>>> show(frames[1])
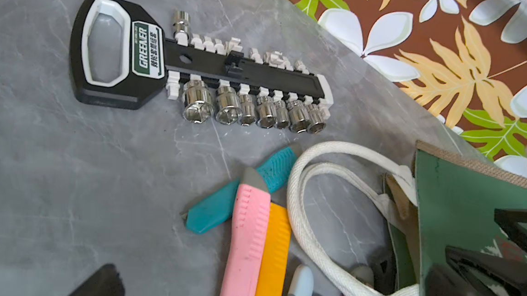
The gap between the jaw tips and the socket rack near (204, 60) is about 29 cm.
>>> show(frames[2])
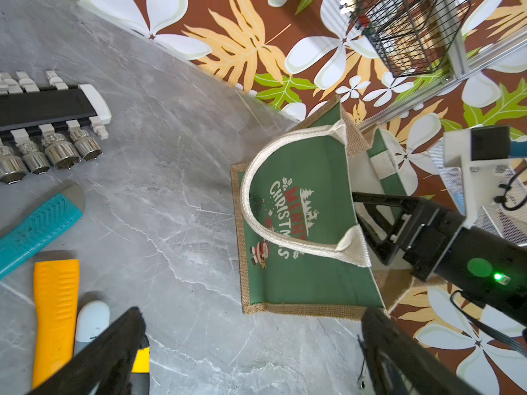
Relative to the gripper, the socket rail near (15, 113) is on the left.
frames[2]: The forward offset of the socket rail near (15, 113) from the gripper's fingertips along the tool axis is 19 cm.
